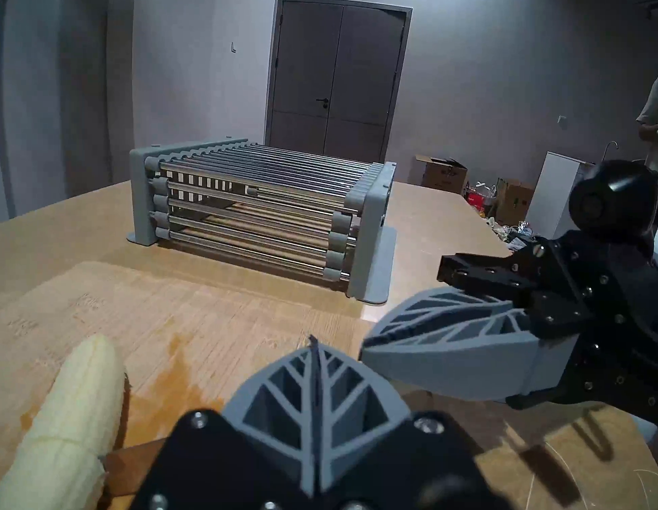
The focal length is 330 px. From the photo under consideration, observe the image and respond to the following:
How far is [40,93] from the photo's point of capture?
48.55 inches

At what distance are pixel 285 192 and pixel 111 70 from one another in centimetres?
198.8

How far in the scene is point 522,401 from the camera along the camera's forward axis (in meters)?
0.12

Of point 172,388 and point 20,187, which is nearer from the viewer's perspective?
point 172,388

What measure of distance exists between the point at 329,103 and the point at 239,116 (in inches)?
46.20

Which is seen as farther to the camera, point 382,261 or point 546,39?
point 546,39

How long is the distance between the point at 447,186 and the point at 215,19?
2707mm

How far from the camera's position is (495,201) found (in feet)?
11.36

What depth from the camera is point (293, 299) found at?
10.36 inches

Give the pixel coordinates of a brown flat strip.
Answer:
(125, 468)

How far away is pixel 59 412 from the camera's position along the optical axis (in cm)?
9.3

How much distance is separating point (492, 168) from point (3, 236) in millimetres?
4468

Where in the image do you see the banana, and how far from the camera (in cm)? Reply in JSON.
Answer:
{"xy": [69, 412], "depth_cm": 9.5}

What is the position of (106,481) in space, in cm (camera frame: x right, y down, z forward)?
(-7.7, 7.8, 9.5)

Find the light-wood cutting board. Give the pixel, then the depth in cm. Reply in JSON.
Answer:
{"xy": [224, 311], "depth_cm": 20.4}

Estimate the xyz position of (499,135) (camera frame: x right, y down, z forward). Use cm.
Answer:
(204.5, -143.6, 379.0)

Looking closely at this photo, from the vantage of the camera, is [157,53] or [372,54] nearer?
[157,53]

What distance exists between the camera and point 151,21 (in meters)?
1.60

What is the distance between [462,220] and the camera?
58.1 cm

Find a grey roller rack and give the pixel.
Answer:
(262, 209)

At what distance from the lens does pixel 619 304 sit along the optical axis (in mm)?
118
